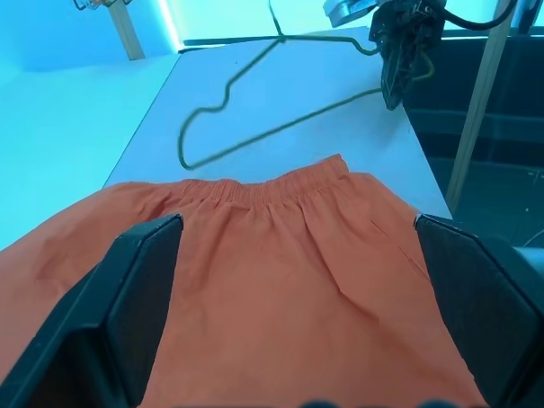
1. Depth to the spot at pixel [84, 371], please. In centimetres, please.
6.0 cm
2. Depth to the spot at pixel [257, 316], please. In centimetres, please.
26.6 cm
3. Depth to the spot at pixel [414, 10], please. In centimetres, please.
34.5 cm
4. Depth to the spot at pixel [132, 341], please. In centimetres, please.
6.8 cm
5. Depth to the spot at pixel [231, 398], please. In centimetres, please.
23.2 cm
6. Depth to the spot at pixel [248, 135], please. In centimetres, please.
50.0 cm
